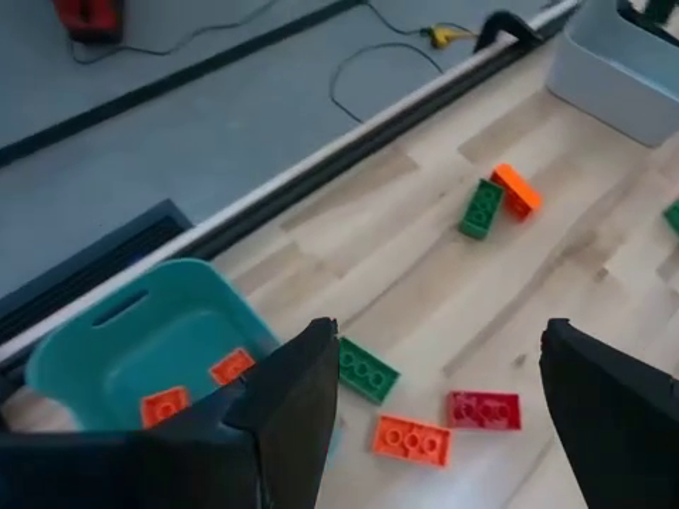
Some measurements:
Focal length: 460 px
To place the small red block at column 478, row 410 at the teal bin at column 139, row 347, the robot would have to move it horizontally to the left in the image.
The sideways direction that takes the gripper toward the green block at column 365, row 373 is left.
